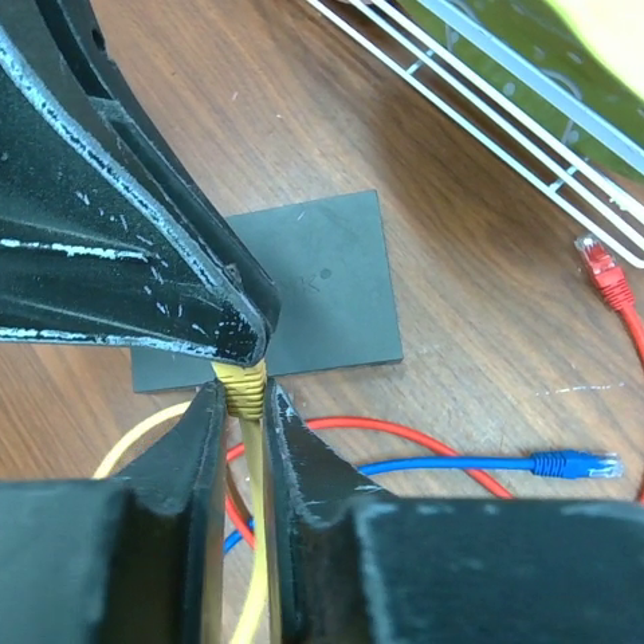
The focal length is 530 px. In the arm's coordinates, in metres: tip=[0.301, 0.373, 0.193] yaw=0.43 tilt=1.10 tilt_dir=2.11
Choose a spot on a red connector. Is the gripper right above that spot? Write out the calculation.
Red connector: pixel (607, 274)
Spot straight below the gripper: (244, 393)
Offset right in the image ≈ 0.164 m
Offset up in the image ≈ 0.074 m
Image right, in the arm's axes = (cos(yaw), sin(yaw)) = (cos(0.43), sin(0.43)) = (0.909, 0.417)
Image up, in the arm's axes = (-sin(yaw), cos(yaw)) = (-0.417, 0.909)
Move = offset right * image right + offset up * image up = 0.164 * (0.909, 0.417) + 0.074 * (-0.417, 0.909) = (0.118, 0.136) m
New position = tip + move = (0.301, 0.373) + (0.118, 0.136) = (0.419, 0.509) m
Distance to move = sqrt(0.118^2 + 0.136^2) = 0.180 m
Lined up (within 0.02 m)? 0.180 >= 0.02, so no
